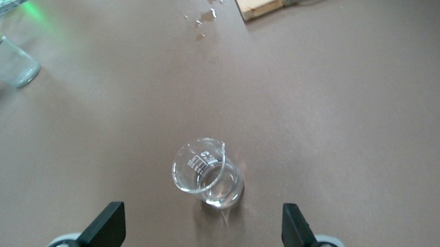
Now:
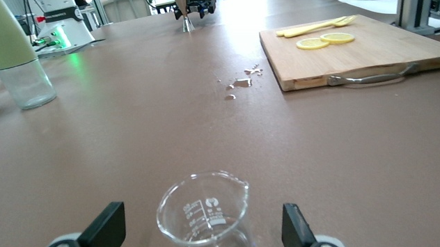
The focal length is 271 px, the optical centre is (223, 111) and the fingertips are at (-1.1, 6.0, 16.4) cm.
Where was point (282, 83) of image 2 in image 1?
[242, 13]
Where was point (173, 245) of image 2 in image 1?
[189, 194]
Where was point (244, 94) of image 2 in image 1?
[212, 30]
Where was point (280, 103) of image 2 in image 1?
[245, 36]
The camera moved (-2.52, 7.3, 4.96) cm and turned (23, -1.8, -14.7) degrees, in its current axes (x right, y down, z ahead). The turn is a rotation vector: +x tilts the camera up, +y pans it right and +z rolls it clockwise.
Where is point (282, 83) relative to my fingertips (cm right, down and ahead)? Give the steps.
Same point in image 1: (242, 13)
Lens distortion: small
Corrected for the turn = (242, 13) rotated by (-23, 1.8, 14.7) degrees = (259, 133)
Shift in y = 133 - 83 = 50 px
Pixels from centre = 133 - 111 = 22 px
Depth = (focal length * move down - pixels from centre * move ahead) / shift = (271 * 7.3 - 22 * 4.96) / 50 = (1978.3 - 109.12) / 50 = 1869.18 / 50 = 37.4 cm
Right of the camera = (x - centre x) * depth / focal length = (282 - 223) * 37.4 / 271 = 8.1 cm
Down from the camera = (y - centre y) * depth / focal length = (83 - 111) * 37.4 / 271 = -3.9 cm
Offset = (right, down, depth) - fingertips = (8.1, -3.9, 37.4) - (-1.1, 6.0, 16.4) = (9.2, -9.9, 21.0) cm
If I closed now, would that point be between the fingertips? no
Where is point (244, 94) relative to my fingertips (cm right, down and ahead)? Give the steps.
Same point in image 1: (212, 30)
Lens distortion: small
Corrected for the turn = (212, 30) rotated by (-23, 1.8, 14.7) degrees = (227, 141)
Shift in y = 141 - 94 = 47 px
Pixels from centre = 141 - 111 = 30 px
Depth = (focal length * move down - pixels from centre * move ahead) / shift = (271 * 7.3 - 30 * 4.96) / 47 = (1978.3 - 148.8) / 47 = 1829.5 / 47 = 38.9 cm
Right of the camera = (x - centre x) * depth / focal length = (244 - 223) * 38.9 / 271 = 3.0 cm
Down from the camera = (y - centre y) * depth / focal length = (94 - 111) * 38.9 / 271 = -2.4 cm
Offset = (right, down, depth) - fingertips = (3.0, -2.4, 38.9) - (-1.1, 6.0, 16.4) = (4.1, -8.4, 22.5) cm
If I closed now, would that point be between the fingertips? no
